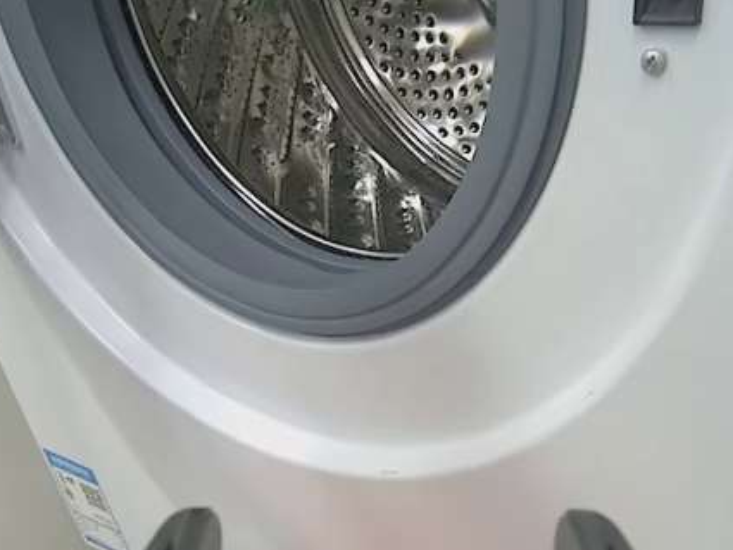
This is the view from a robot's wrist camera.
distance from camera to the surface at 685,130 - 31.7 centimeters
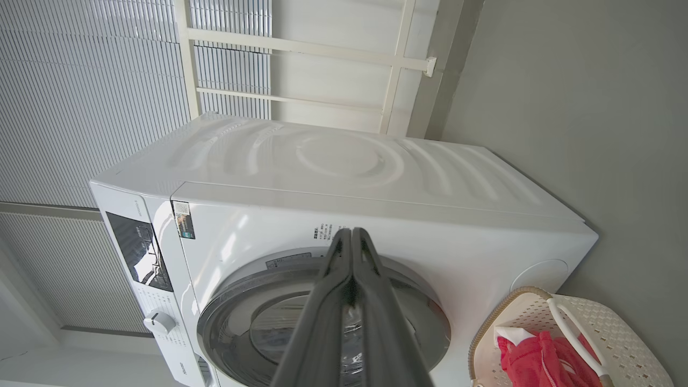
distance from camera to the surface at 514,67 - 71.9 centimeters
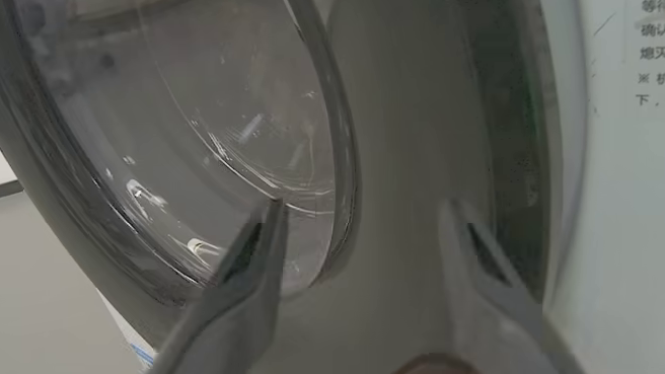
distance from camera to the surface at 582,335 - 20.0 centimeters
